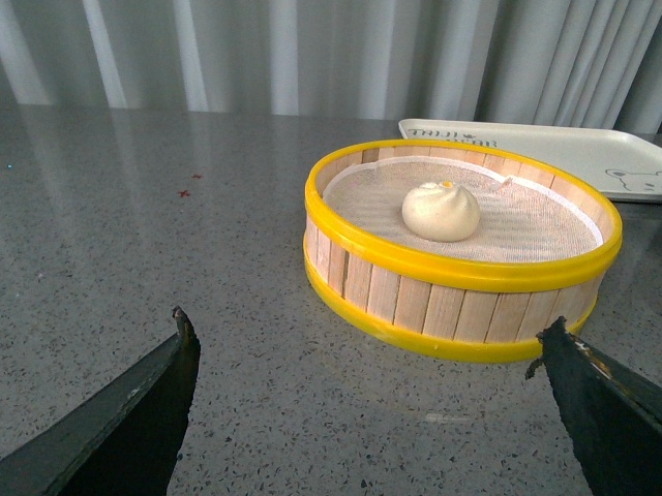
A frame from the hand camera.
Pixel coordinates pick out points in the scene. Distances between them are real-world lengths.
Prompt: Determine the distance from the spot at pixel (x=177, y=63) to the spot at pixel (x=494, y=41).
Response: approx. 52.1 centimeters

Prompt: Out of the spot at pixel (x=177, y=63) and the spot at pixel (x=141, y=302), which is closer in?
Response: the spot at pixel (x=141, y=302)

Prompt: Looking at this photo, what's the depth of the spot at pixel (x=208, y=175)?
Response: approx. 47.6 centimeters

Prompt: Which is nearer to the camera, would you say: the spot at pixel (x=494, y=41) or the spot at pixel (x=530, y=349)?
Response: the spot at pixel (x=530, y=349)

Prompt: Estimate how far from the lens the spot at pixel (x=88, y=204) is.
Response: approx. 40.3 centimeters

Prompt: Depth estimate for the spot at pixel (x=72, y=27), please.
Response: approx. 65.7 centimeters

